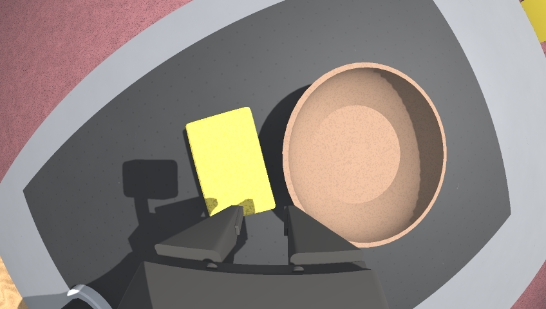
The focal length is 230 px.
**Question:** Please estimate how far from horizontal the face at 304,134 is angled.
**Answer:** roughly 49°

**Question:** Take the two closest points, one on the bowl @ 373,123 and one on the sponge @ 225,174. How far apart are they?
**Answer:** roughly 1.9 cm

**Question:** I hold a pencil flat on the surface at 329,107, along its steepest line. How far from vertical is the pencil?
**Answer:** roughly 46°

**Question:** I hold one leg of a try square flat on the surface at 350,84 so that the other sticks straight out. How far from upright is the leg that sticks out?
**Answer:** roughly 57°

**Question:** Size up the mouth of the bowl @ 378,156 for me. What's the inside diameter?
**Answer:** roughly 14.7 cm

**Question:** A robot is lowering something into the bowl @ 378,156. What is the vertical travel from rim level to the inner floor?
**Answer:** roughly 4.2 cm

